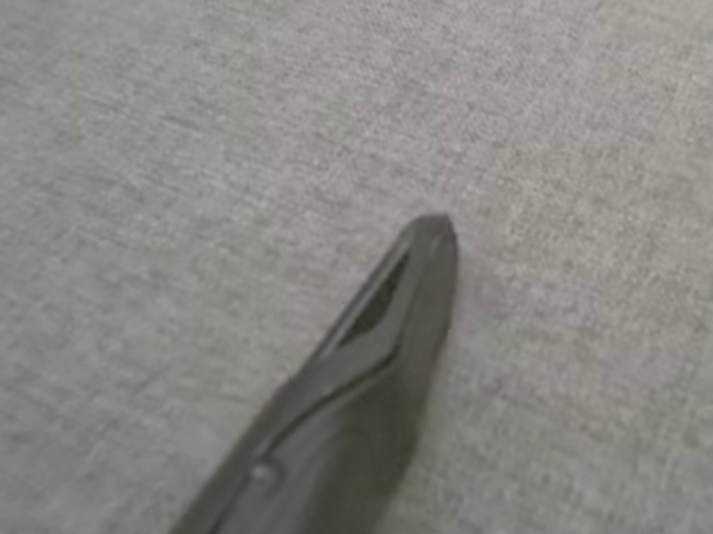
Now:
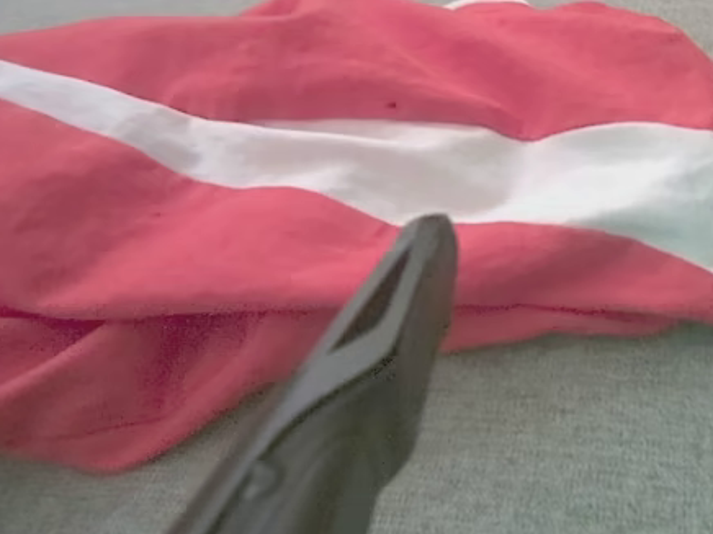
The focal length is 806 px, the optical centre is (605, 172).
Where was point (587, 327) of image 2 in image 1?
out of view
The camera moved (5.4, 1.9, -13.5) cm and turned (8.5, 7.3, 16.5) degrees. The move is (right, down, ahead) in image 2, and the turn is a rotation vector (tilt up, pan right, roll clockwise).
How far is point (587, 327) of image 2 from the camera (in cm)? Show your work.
Match in image 1: out of view, so can't triangulate
Depth by eye: about 18.8 cm
